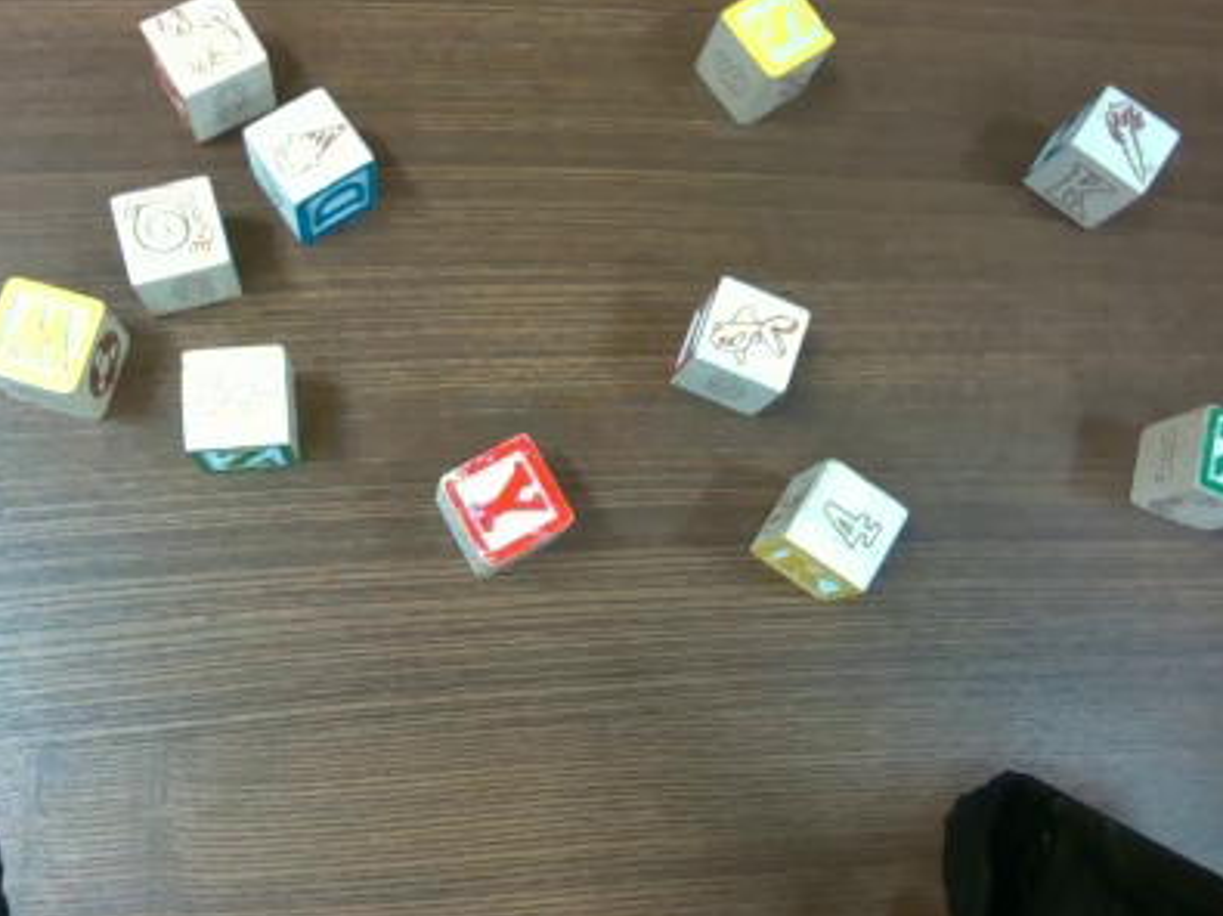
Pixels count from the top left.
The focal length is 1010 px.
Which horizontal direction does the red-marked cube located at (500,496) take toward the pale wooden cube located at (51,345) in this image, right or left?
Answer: left
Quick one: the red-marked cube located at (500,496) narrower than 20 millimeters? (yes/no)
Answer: no
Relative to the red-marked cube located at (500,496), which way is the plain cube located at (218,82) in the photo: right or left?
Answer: left
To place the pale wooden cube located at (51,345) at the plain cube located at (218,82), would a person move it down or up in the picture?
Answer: up
